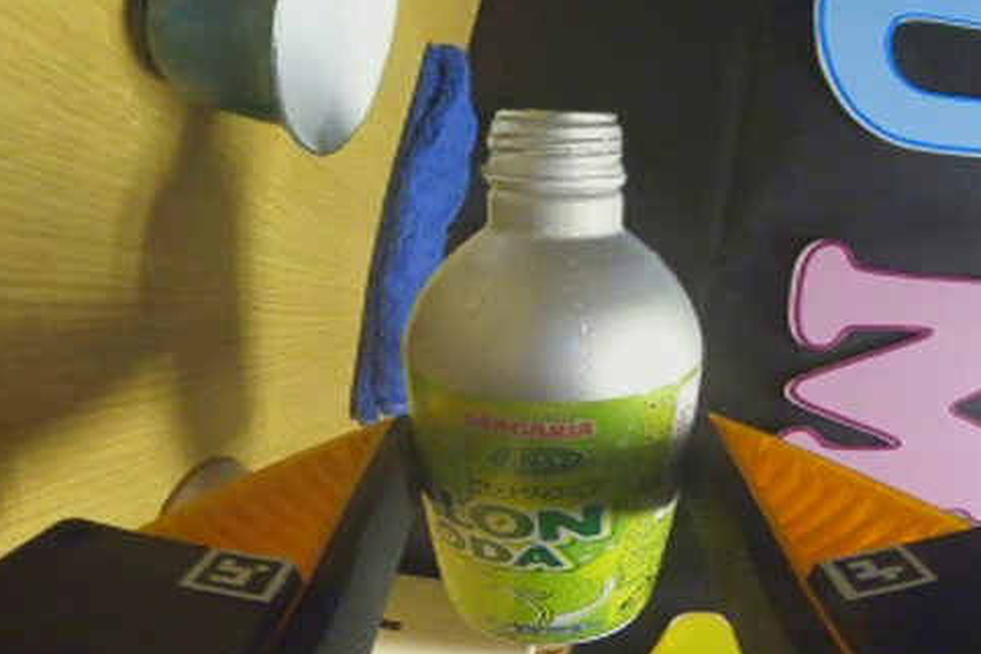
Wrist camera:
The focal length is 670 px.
the green-labelled silver bottle measured width - 0.056 meters
